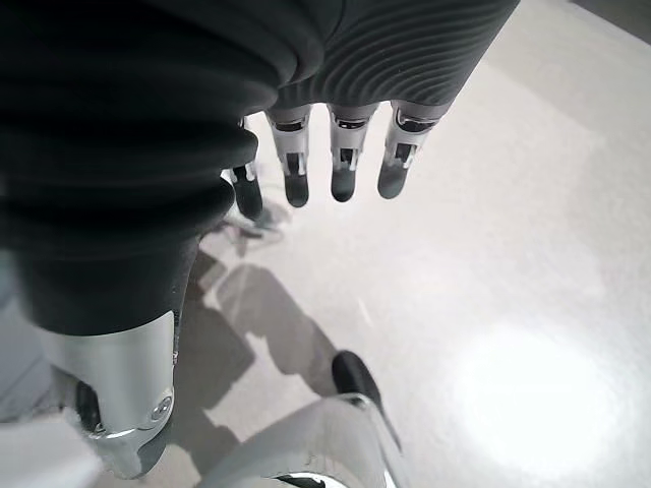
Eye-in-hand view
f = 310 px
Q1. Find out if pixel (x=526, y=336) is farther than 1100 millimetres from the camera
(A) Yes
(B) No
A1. (B) No

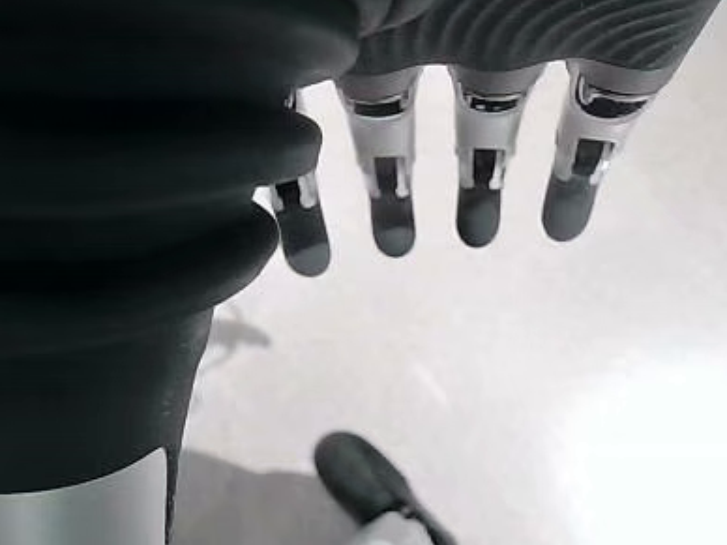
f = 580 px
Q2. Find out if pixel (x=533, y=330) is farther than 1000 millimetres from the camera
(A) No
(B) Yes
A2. (A) No

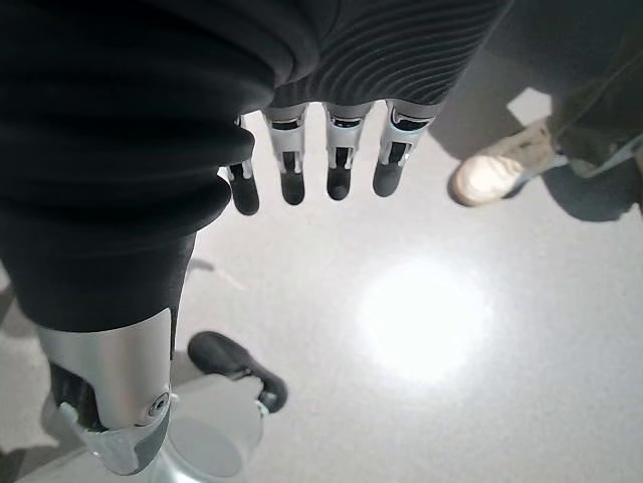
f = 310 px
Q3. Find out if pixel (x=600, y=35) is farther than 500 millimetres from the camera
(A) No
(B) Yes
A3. (B) Yes

